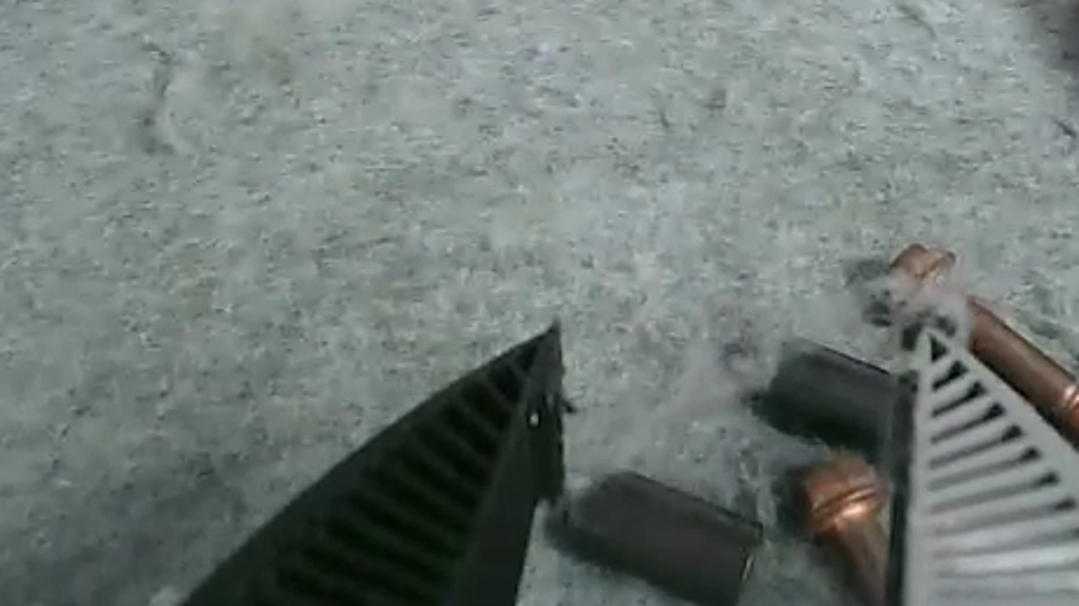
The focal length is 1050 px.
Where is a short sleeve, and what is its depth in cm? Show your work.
Location: (663, 539)
Opposite edges: (636, 579), (672, 487)
Size in the image = sqrt((672 - 636)^2 + (579 - 487)^2) = 99 px
Physical size: about 1.7 cm
Depth = focal length * physical size / size in the image = 1050 * 1.7 / 99 = 18.0 cm
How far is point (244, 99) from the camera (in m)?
0.279
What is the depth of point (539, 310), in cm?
23.6
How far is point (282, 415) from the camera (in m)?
0.214
